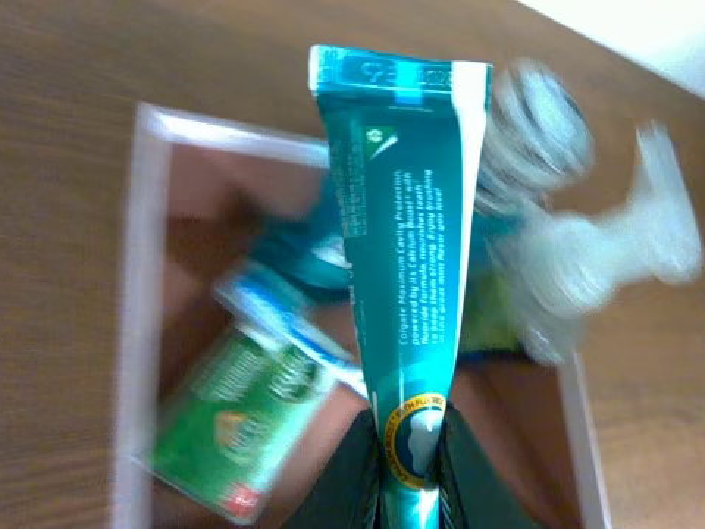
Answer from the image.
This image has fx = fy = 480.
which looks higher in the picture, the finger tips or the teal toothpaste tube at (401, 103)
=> the teal toothpaste tube at (401, 103)
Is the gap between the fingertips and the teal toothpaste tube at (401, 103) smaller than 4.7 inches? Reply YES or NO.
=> YES
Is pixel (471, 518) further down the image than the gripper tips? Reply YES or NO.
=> YES
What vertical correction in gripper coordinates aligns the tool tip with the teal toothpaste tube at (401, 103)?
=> up 2.5 inches
